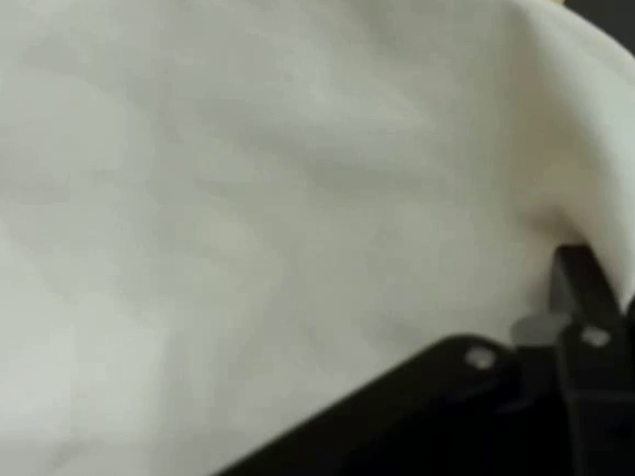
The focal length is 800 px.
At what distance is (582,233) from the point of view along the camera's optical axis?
0.161 metres

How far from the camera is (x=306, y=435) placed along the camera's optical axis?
0.337ft

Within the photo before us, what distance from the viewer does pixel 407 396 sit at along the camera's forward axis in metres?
0.109

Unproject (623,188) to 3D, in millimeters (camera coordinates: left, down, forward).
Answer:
(-61, -10, 154)

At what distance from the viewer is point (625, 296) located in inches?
5.48

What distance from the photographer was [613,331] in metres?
0.123

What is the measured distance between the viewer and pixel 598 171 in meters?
0.157

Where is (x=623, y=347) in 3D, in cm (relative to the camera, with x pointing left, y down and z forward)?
(-4.7, 1.7, 11.9)

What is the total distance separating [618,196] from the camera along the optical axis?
0.505ft

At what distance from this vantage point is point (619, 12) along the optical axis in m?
1.759

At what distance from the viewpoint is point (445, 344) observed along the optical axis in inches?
4.70
